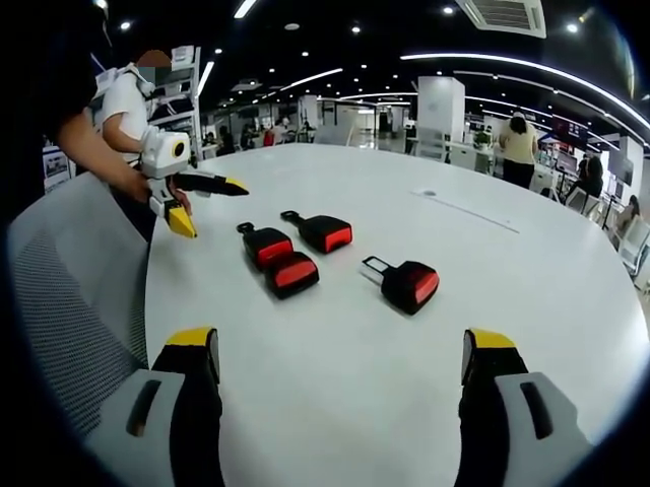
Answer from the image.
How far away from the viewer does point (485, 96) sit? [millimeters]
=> Close to 3818 mm.
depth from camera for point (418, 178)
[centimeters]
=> I'd estimate 71.5 cm.
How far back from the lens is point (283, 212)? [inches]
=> 16.0 in, roughly.
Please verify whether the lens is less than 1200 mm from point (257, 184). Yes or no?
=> Yes
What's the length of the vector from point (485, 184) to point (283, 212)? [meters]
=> It comes to 0.866 m.
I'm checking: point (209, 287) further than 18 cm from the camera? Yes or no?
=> Yes
